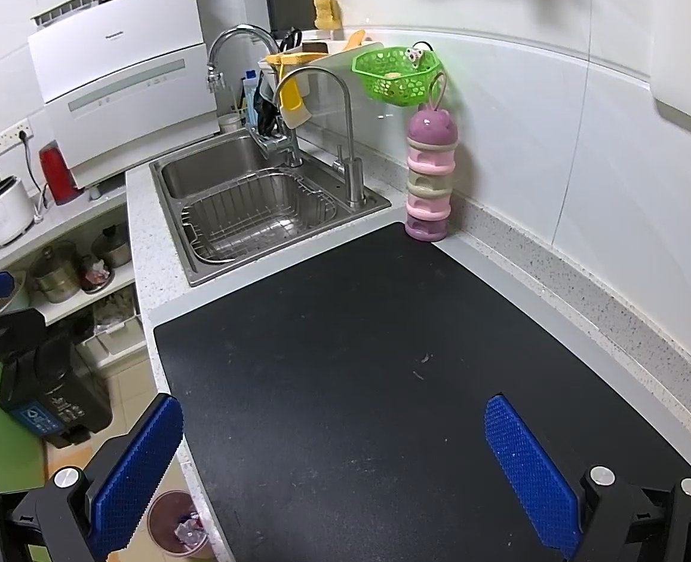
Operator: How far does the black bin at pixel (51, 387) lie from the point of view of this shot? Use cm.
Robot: Approximately 96.7cm.
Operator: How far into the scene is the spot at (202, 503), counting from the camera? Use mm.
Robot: 299mm.
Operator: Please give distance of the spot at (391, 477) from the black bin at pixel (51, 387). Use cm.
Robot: The distance is about 129.6cm.
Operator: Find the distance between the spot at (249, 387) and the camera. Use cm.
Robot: I'd estimate 40.5cm.
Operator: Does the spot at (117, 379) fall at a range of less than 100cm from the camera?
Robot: No
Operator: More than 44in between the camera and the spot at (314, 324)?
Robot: No
